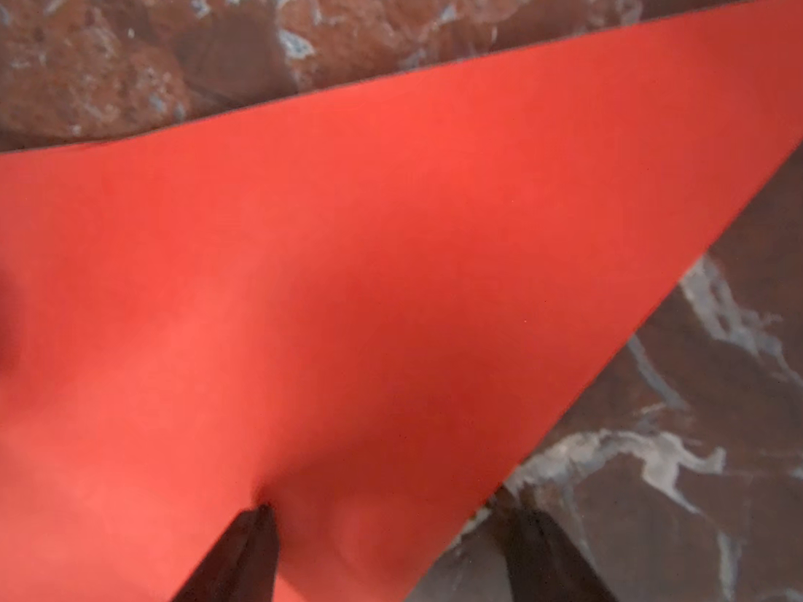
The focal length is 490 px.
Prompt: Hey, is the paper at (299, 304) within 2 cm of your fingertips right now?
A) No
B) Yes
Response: A

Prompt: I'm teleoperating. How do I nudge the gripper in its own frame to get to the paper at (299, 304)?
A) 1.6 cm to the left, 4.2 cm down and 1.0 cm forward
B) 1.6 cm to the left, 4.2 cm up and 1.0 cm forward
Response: B

